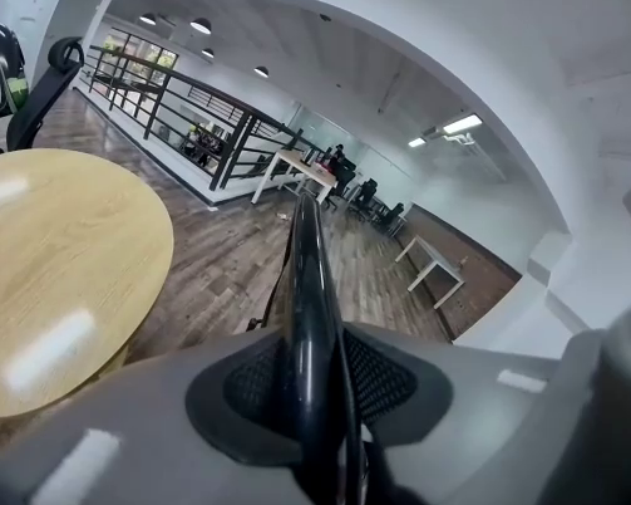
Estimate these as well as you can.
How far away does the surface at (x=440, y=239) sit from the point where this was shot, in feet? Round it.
13
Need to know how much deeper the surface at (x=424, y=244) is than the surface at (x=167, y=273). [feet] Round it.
10
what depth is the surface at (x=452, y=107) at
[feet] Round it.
9
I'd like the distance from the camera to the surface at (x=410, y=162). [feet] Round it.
18
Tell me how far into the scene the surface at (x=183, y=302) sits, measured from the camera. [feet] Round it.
3
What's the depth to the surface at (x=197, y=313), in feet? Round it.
3
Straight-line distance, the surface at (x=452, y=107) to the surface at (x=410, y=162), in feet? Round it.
8
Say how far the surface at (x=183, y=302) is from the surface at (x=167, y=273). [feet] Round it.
3
